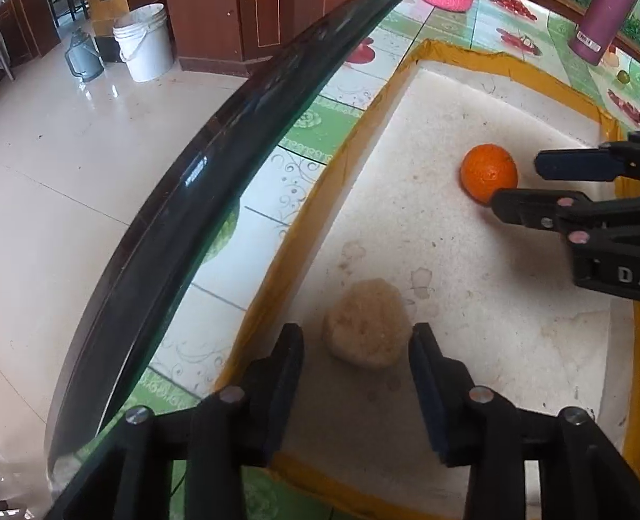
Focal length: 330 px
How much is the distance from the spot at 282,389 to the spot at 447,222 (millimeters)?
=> I get 126 millimeters.
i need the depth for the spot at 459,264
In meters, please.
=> About 0.156 meters.
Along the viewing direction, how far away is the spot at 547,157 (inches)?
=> Somewhere near 5.8 inches.
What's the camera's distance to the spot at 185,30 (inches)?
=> The spot at 185,30 sits about 45.9 inches away.
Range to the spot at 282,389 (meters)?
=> Depth: 0.087 meters.
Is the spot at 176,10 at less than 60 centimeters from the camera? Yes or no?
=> no
